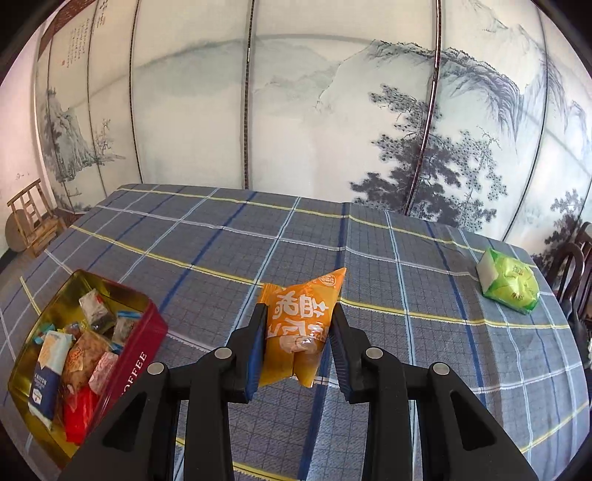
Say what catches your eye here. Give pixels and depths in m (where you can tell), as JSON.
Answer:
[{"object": "green crinkled snack packet", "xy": [509, 283]}, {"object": "blue checked cloth", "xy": [370, 259], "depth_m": 0.356}]

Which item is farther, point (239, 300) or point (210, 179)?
point (210, 179)

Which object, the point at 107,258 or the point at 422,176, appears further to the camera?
the point at 422,176

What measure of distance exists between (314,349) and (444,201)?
686 mm

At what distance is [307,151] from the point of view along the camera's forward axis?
592mm

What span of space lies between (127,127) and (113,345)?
0.887 meters

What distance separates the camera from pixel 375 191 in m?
0.613

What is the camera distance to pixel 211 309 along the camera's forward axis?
26.0 centimetres

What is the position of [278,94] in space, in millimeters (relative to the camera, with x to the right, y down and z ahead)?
(-49, -418, 506)

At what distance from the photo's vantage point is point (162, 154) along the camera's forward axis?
67.3cm

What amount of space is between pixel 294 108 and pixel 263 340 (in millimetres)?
598

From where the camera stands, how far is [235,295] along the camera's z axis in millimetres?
281

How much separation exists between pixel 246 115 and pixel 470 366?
2.427 feet

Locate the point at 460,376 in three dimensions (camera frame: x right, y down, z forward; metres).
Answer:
(0.197, 0.152, 0.192)

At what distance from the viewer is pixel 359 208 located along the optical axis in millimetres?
496

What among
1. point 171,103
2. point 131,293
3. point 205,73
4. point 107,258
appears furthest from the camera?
point 171,103

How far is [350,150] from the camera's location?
0.561 metres

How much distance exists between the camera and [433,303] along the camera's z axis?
28.5 centimetres
